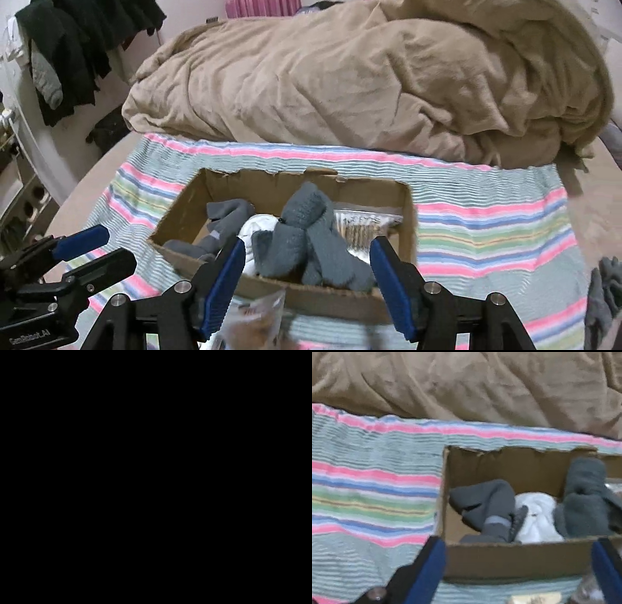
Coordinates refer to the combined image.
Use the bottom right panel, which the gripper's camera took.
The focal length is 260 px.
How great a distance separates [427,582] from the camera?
0.328 feet

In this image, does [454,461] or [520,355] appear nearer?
[454,461]

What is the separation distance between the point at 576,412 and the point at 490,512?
234mm

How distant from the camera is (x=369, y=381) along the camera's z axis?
0.40 m

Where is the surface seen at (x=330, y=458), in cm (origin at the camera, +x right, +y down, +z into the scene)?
(-18.1, -2.4, 31.1)

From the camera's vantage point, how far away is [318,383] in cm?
41.2

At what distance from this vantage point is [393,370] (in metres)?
0.40

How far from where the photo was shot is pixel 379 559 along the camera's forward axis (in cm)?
23.6

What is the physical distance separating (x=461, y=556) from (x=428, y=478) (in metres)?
0.15

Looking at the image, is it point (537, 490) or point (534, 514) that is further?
point (537, 490)

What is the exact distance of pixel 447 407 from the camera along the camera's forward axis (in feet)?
1.36

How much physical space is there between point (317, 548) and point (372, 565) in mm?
76

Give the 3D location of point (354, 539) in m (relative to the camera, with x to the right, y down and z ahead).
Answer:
(-0.119, 0.063, 0.251)

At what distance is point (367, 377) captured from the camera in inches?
15.71

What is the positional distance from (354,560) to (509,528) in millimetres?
152

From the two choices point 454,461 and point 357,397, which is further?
point 357,397

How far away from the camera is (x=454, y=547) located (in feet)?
0.61
